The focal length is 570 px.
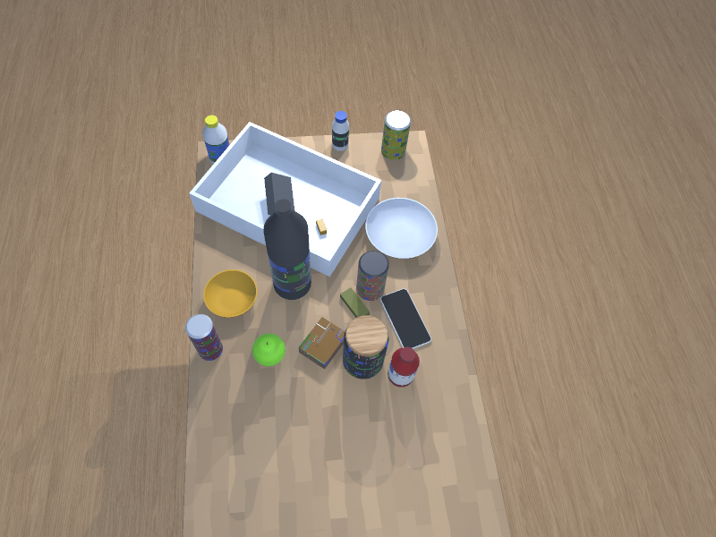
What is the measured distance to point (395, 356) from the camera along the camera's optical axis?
3.766 feet

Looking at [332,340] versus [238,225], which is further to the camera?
[238,225]

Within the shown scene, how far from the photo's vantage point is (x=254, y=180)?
1460 mm

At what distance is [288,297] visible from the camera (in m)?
1.295

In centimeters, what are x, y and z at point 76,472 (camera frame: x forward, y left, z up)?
(193.2, 95.6, -69.2)

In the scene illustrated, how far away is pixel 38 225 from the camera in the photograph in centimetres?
239.5

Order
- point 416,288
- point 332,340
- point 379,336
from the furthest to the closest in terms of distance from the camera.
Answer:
point 416,288 > point 332,340 > point 379,336

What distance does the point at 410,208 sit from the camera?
141.7 centimetres

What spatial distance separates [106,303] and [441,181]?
1.521m

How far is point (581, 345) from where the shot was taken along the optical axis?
88.22 inches

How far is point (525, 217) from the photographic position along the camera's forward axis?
99.48 inches

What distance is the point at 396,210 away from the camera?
1420 millimetres

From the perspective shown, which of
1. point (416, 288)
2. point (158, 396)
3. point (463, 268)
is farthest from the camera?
point (463, 268)

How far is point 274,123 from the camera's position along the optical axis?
272.6 cm

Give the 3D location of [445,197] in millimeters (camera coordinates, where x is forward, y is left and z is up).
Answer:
(2561, -393, 321)

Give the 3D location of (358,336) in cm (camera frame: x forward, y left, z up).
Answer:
(111.1, -0.1, -13.2)

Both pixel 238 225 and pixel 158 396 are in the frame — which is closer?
pixel 238 225

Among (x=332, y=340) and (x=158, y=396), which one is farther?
(x=158, y=396)

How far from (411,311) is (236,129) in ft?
5.716

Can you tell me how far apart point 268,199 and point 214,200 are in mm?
154

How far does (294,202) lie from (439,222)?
37.0 centimetres

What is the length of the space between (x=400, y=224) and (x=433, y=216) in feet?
0.279

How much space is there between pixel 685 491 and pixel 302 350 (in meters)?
1.601
